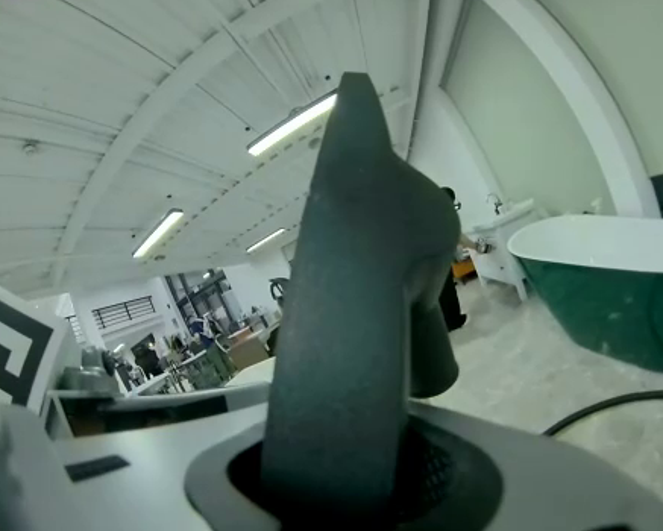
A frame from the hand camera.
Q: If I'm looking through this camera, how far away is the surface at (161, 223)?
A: The surface at (161, 223) sits about 2579 millimeters away.
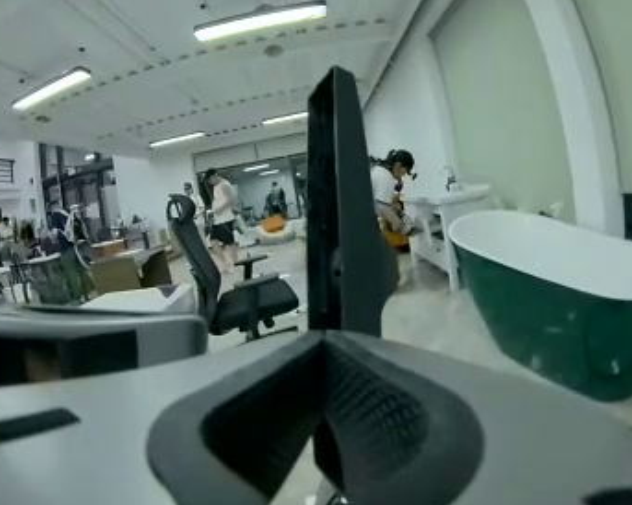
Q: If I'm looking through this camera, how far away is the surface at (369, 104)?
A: The surface at (369, 104) sits about 4400 millimeters away.
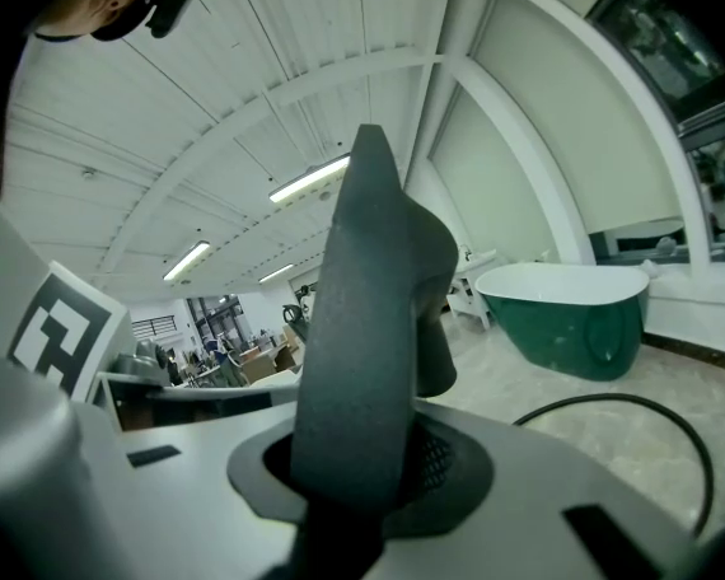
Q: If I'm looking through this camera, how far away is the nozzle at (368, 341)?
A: The nozzle at (368, 341) sits about 63 millimeters away.
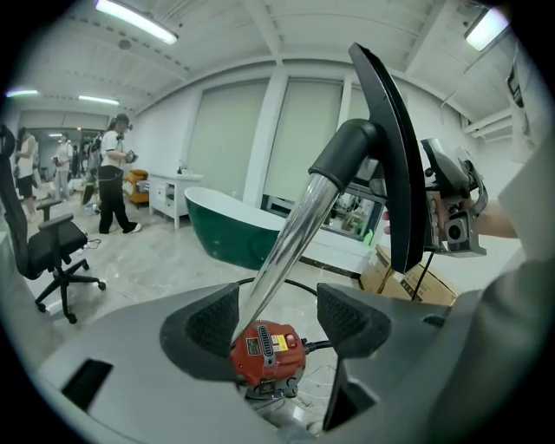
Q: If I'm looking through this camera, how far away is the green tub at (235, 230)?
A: The green tub at (235, 230) sits about 1124 millimeters away.
